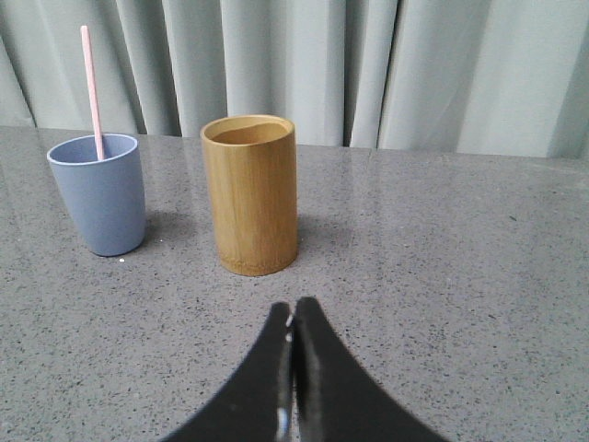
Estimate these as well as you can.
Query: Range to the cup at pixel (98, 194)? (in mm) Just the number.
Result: 404
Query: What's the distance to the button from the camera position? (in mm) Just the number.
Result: Not in view.
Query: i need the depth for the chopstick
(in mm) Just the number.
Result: 441
